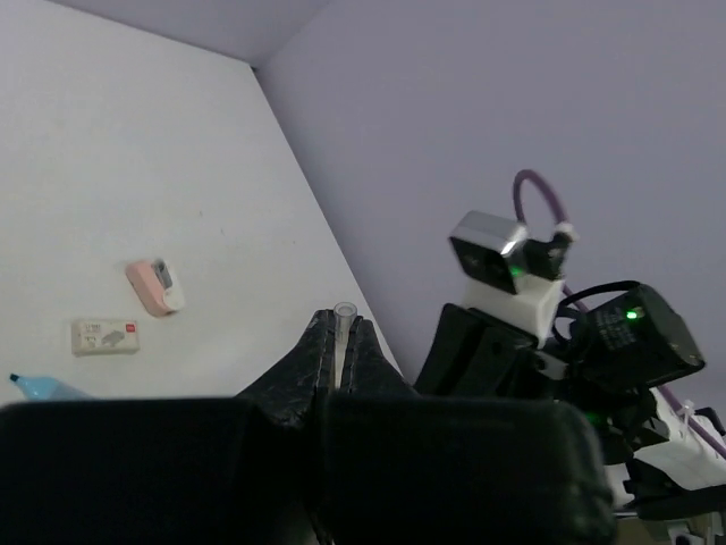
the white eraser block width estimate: 3 centimetres
